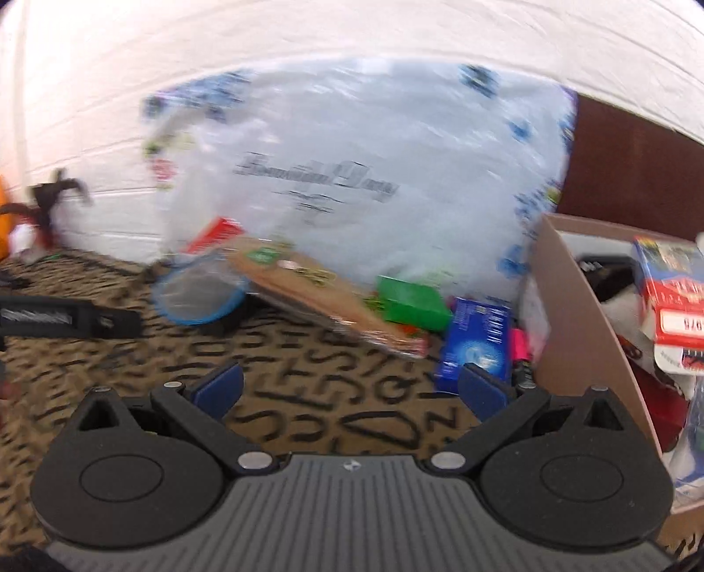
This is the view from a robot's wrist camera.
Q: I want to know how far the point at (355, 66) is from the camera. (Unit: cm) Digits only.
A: 23.9
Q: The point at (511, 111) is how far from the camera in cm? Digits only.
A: 22.3
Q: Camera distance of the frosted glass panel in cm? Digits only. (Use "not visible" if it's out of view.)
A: not visible
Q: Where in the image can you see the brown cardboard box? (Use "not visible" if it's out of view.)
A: (590, 317)
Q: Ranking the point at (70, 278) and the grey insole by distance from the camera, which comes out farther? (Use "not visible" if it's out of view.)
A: not visible
